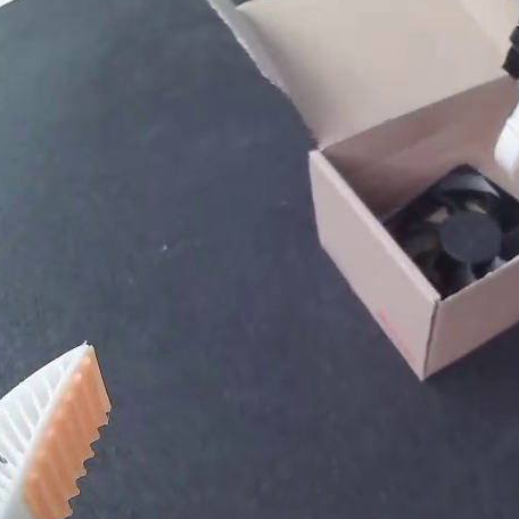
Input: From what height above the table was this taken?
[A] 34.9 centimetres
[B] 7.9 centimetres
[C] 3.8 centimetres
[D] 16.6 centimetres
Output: [A] 34.9 centimetres
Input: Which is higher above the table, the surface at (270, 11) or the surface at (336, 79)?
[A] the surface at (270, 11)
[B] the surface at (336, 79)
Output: [A] the surface at (270, 11)
